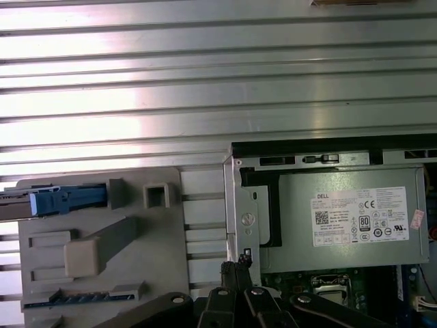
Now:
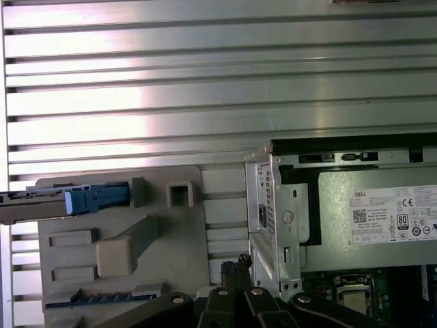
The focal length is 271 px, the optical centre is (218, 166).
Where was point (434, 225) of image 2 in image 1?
[395, 227]
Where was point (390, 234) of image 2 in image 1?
[352, 235]
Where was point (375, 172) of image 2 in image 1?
[338, 174]
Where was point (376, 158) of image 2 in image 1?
[337, 161]
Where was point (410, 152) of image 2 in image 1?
[370, 154]
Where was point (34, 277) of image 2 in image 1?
[16, 278]
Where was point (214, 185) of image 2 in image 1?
[193, 186]
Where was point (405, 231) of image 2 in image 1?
[367, 232]
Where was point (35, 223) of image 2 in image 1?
[16, 223]
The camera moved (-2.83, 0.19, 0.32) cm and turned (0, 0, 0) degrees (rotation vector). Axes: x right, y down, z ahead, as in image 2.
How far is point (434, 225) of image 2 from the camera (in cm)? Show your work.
Match in image 1: (395, 227)
Lens distortion: small
Without the rotation = (395, 227) rotated by (0, 0, 0) degrees = (395, 227)
Parallax in x = 395 − 434 = -39 px
Pixels from centre = 395 − 218 = 177 px
Depth = (focal length × move right − pixels from centre × move ahead) / parallax = (271 × (-2.83) − 177 × 0.32) / (-39) = (-766.93 − 56.64) / (-39) = -823.57 / (-39) = 21.1 cm
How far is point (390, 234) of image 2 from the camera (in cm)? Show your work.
Match in image 1: (352, 235)
Lens distortion: small
Without the rotation = (352, 235) rotated by (0, 0, 0) degrees = (352, 235)
Parallax in x = 352 − 390 = -38 px
Pixels from centre = 352 − 218 = 134 px
Depth = (focal length × move right − pixels from centre × move ahead) / parallax = (271 × (-2.83) − 134 × 0.32) / (-38) = (-766.93 − 42.88) / (-38) = -809.81 / (-38) = 21.3 cm
